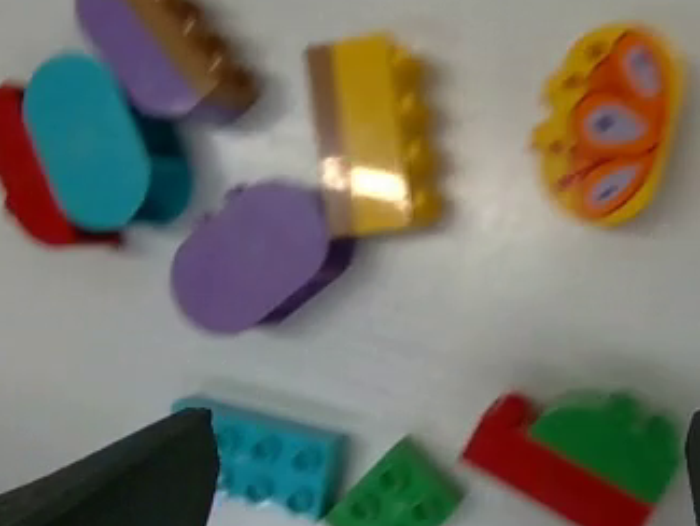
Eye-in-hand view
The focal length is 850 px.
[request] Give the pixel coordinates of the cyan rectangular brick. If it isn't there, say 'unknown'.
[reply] 266,453
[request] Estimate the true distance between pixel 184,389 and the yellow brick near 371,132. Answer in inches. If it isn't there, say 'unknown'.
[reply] 5.1
